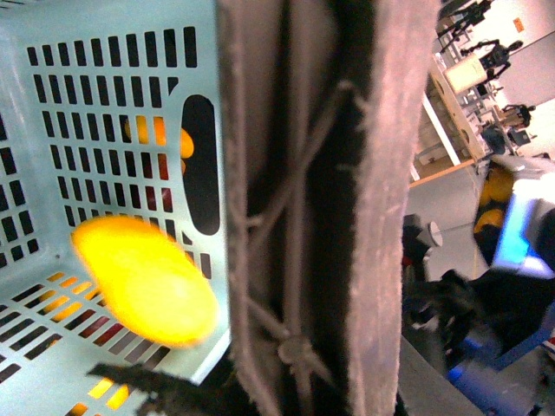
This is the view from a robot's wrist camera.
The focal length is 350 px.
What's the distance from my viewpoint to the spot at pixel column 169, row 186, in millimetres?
Roughly 272 millimetres from the viewpoint.
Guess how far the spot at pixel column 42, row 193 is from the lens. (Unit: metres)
It's roughly 0.322 metres from the lens.
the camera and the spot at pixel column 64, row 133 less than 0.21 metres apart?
No.
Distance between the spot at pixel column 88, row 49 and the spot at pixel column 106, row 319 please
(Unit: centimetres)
Roughly 21.2 centimetres.
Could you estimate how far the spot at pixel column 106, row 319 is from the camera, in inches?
That's 11.2 inches.
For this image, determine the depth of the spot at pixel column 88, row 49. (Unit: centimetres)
Depth: 25.8 centimetres.
